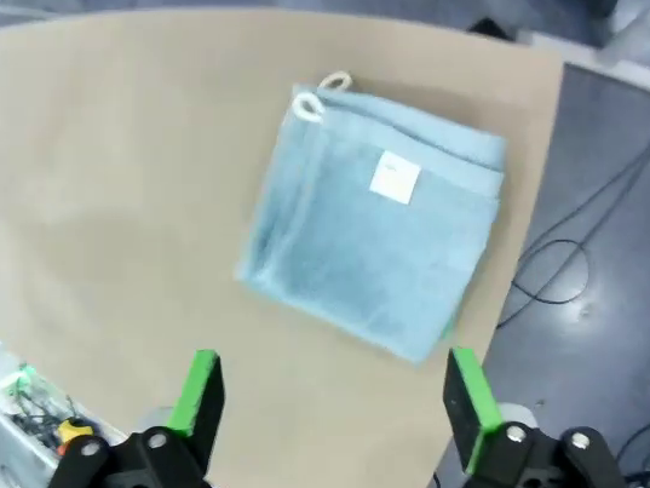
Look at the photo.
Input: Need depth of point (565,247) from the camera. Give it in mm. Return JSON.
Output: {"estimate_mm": 1139}
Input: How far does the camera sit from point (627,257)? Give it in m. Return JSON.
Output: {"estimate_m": 1.075}
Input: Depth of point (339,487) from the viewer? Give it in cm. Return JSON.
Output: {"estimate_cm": 47.0}
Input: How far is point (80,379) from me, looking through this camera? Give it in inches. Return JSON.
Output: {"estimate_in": 24.0}
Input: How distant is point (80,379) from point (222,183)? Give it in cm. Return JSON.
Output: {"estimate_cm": 43.7}
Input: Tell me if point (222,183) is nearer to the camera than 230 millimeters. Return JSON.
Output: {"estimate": false}
